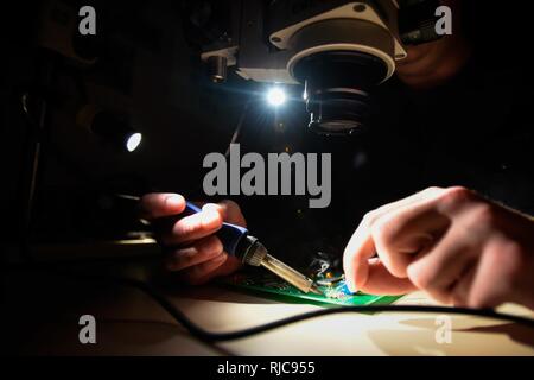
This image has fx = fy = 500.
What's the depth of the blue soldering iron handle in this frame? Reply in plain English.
The distance from the camera to the blue soldering iron handle is 0.378 m.
